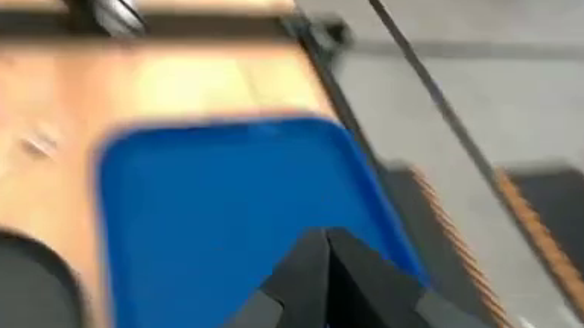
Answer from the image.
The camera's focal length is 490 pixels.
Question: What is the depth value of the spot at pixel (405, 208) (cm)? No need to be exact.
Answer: 64 centimeters

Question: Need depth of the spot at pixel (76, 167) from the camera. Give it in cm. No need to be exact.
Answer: 57 centimeters

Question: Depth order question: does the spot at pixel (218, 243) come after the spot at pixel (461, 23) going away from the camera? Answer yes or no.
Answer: No

